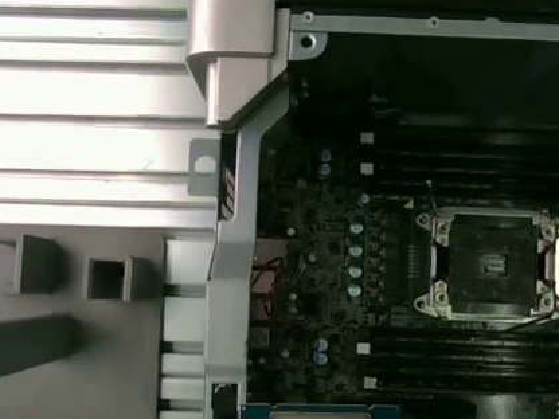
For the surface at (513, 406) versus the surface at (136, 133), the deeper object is the surface at (136, 133).
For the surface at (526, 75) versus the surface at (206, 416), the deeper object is the surface at (526, 75).
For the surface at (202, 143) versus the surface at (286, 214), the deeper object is the surface at (286, 214).
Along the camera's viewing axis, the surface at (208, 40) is 22 centimeters out.
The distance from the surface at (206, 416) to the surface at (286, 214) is 18 centimeters.
